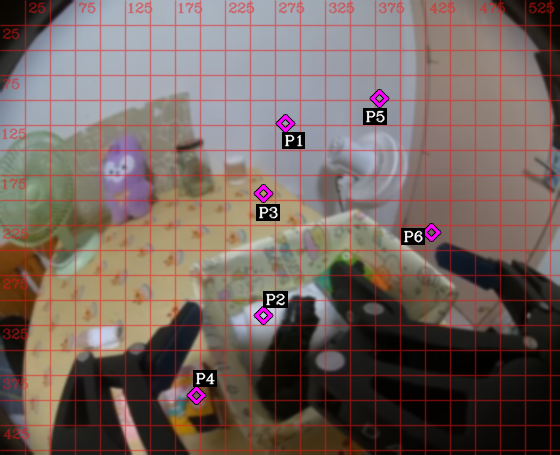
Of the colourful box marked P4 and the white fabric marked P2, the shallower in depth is the colourful box.
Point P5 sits 29 in from the camera.
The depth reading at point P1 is 25 in.
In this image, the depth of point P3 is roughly 20 in.
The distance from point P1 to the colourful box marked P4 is 28 in.
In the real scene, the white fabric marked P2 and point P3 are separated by 14 in, point to point.
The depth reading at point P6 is 39 in.
